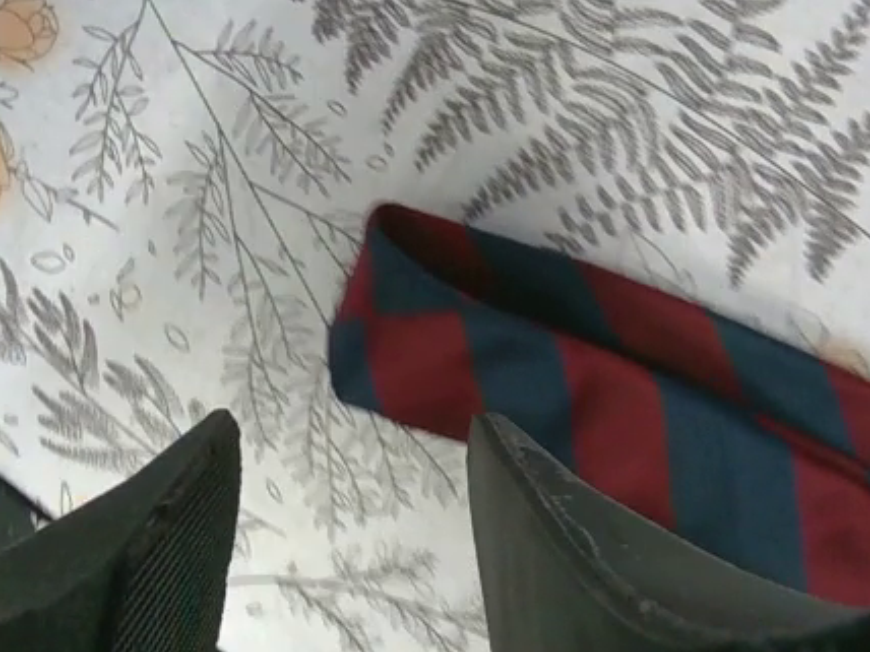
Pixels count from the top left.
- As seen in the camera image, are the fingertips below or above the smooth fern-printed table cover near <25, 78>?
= below
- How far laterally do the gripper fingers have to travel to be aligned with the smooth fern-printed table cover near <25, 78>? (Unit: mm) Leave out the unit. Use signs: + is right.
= -85
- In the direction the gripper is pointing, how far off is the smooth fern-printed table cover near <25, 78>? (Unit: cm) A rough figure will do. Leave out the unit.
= 11
